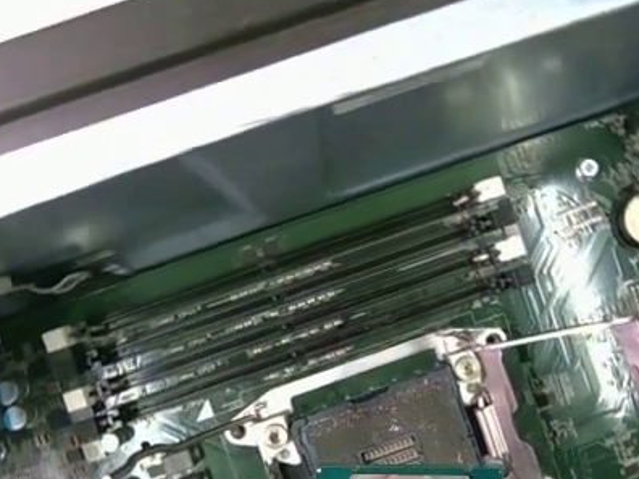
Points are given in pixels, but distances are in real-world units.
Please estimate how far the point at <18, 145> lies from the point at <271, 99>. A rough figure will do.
1 in.

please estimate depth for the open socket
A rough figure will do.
9 in.

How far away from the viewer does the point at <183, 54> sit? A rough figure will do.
3 in.

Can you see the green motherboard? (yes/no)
Yes.

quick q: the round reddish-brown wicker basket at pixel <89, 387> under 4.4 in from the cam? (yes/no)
No round reddish-brown wicker basket in view.

